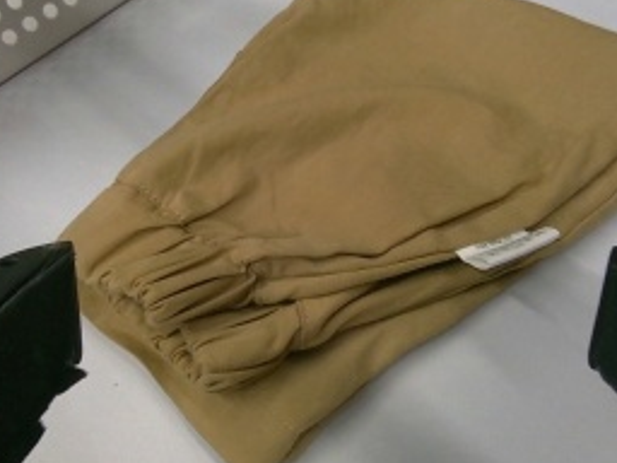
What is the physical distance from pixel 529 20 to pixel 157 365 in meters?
0.205

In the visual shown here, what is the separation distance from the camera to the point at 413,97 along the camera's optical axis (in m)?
0.210

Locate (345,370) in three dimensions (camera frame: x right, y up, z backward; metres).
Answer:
(0.012, -0.044, -0.170)

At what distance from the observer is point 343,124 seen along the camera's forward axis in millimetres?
208

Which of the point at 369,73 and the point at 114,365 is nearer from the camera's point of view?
the point at 114,365

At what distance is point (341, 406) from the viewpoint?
173mm

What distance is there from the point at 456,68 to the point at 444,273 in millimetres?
100

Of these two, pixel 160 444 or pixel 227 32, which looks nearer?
pixel 160 444

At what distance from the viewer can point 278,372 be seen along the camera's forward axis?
17.3 cm

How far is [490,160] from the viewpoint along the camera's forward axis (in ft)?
0.618

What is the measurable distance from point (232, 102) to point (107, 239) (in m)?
0.084

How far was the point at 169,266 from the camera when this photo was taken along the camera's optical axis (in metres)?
0.162

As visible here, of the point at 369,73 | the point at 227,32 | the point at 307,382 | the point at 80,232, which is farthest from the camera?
the point at 227,32

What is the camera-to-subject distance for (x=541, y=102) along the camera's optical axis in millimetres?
206

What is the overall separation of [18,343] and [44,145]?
242mm

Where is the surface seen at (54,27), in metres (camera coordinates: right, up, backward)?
(-0.162, 0.130, -0.321)

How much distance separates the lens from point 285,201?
20.1 cm

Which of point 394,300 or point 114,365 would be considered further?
point 114,365

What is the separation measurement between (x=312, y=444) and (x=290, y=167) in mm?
102

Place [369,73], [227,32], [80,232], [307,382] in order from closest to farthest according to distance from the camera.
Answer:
[307,382]
[80,232]
[369,73]
[227,32]

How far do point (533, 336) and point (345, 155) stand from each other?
3.59 inches

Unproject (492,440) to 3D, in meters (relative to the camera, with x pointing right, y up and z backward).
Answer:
(0.054, -0.062, -0.159)

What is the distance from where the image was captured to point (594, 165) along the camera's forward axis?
7.23 inches
